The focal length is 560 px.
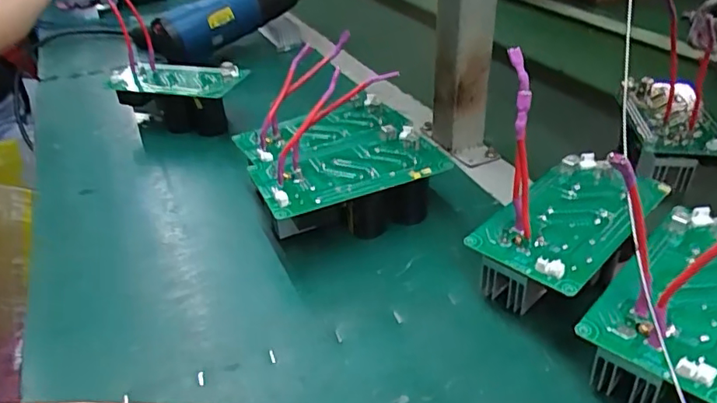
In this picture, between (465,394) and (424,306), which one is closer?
(465,394)

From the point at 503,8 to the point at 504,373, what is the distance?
72.7cm

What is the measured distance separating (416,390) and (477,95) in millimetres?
312

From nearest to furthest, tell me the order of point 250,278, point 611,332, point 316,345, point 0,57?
point 611,332 < point 316,345 < point 250,278 < point 0,57

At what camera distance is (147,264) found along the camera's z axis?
1.486ft

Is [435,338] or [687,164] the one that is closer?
[435,338]

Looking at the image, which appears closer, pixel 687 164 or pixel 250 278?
pixel 250 278

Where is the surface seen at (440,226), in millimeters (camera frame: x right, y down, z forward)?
(70, 22, 477)

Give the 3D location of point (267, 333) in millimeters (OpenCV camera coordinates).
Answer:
(-63, 91, 385)

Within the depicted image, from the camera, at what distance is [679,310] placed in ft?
1.040

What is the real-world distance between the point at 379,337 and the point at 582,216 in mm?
167

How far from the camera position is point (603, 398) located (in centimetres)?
33.2

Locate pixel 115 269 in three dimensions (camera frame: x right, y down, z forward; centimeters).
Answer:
(-19.5, 5.5, 44.6)

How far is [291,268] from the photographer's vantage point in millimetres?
441

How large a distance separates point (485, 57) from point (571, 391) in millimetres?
324

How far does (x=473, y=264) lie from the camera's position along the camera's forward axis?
0.433 meters

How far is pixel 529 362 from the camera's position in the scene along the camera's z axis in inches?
14.07

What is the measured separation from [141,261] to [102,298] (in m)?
0.049

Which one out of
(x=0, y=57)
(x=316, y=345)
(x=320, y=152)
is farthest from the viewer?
(x=0, y=57)

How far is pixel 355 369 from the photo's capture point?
0.359 meters

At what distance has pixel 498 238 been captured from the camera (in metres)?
0.379

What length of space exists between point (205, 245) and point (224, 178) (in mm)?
101

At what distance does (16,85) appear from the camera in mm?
1091
